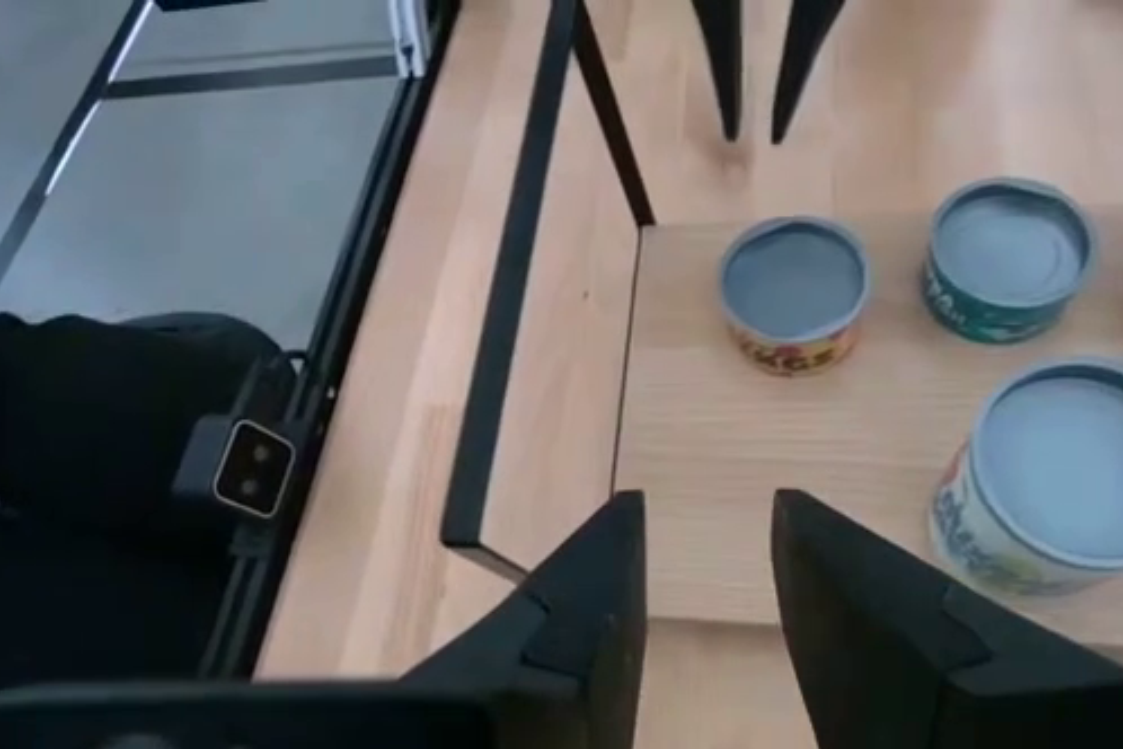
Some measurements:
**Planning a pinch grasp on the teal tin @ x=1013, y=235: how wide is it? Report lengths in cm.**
Around 6.3 centimetres across.

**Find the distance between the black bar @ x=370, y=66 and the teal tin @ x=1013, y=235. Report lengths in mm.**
Around 569 millimetres.

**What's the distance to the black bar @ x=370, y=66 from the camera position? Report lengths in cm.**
Estimated at 64.4 centimetres.

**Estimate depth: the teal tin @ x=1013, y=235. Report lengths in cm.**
Maybe 31.1 centimetres.

